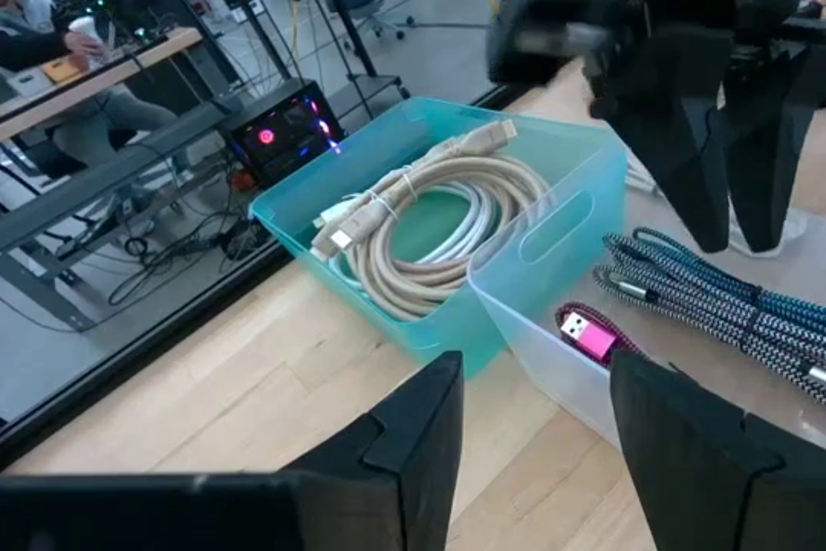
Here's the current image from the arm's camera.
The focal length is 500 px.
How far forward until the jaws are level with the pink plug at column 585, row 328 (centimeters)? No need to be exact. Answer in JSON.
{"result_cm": 14}
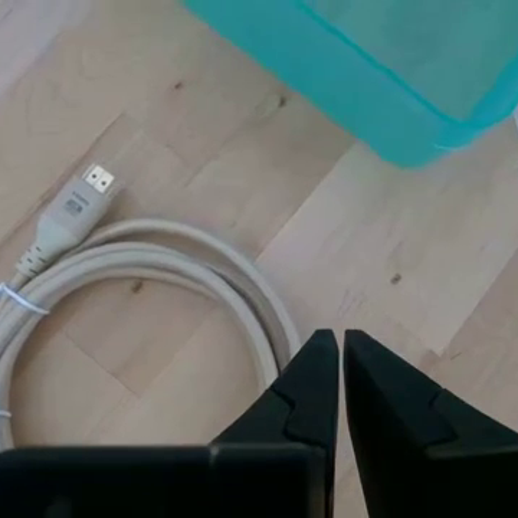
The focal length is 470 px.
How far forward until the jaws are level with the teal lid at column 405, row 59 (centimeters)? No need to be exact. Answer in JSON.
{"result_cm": 16}
